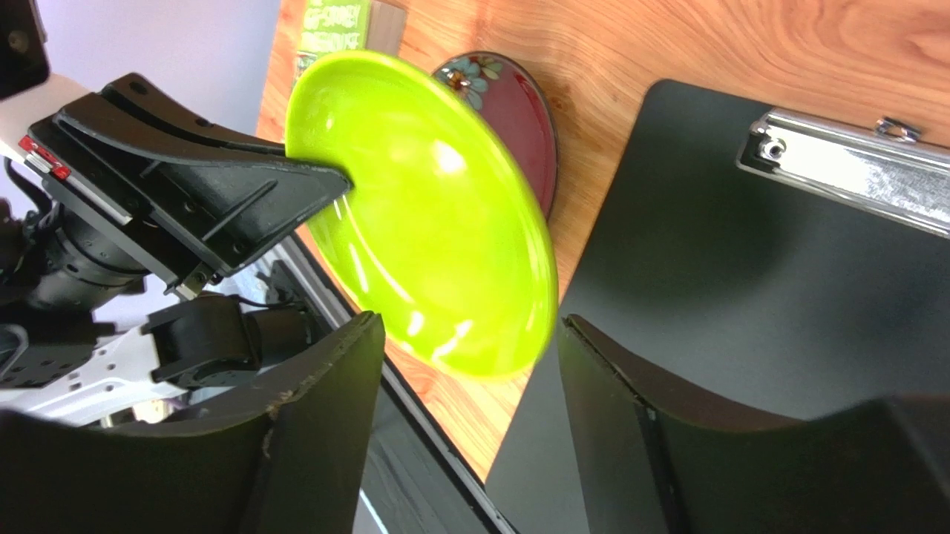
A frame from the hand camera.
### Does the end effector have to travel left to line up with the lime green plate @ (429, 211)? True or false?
True

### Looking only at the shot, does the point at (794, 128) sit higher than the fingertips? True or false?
True

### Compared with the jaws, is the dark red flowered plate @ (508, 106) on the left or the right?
Right

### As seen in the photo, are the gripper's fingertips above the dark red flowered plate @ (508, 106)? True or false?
False

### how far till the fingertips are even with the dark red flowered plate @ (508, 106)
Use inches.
7.4 in

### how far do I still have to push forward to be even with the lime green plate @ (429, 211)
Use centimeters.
7.2 cm

